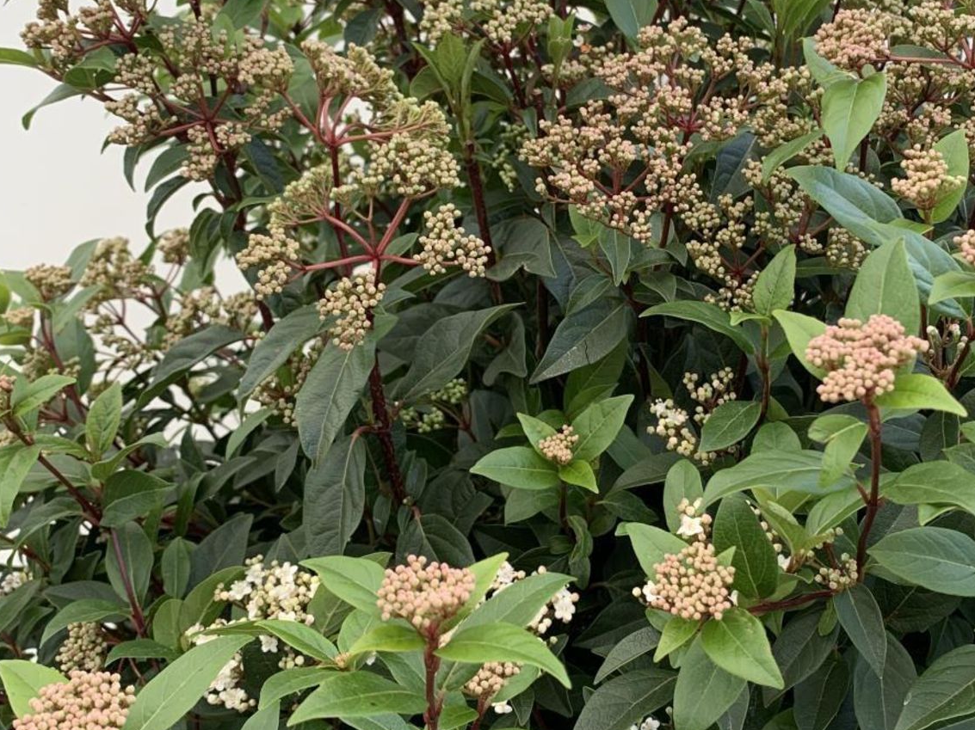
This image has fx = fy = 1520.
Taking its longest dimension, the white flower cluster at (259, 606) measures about 7 cm.
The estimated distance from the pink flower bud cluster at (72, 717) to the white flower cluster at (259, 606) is 13 cm.
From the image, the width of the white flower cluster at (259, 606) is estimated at 5 cm.
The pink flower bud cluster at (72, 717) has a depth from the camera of 53 cm.
